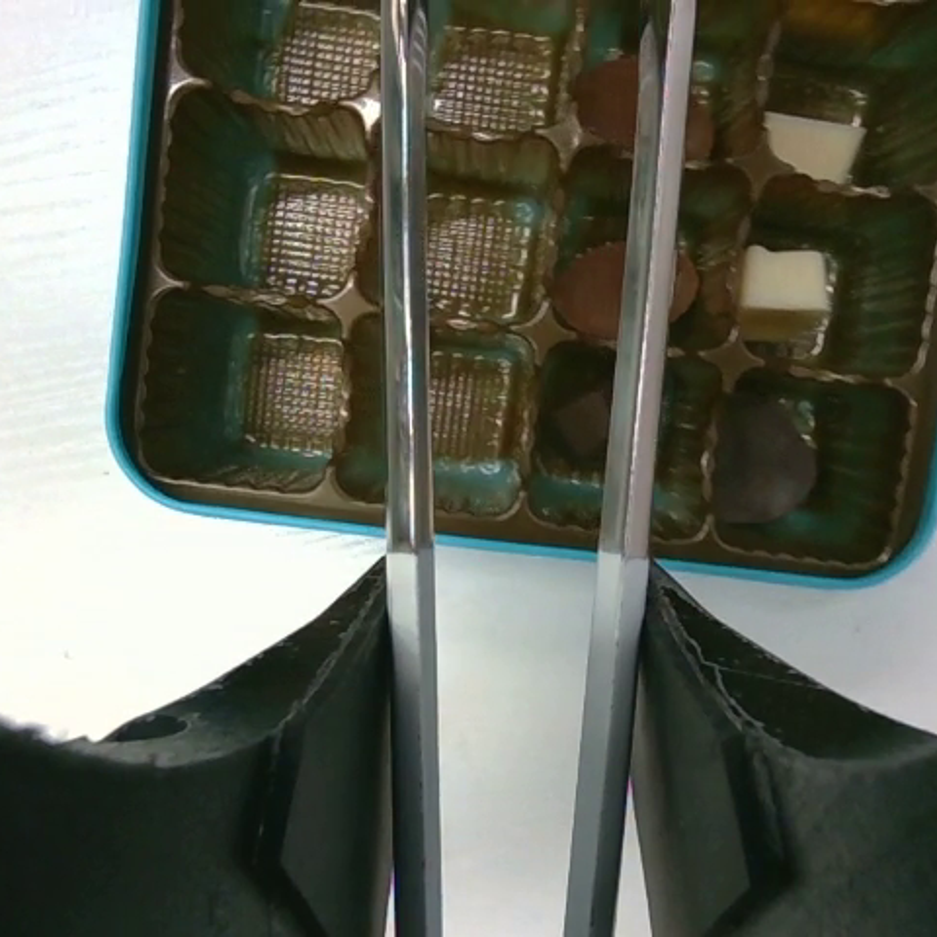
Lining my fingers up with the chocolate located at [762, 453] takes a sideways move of 6 cm right.
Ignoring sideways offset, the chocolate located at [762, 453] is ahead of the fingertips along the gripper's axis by 5 cm.
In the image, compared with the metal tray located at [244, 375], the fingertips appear lower.
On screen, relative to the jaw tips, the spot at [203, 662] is lower.
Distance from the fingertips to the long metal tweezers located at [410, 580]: 3 cm.
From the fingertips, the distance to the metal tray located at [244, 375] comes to 12 cm.
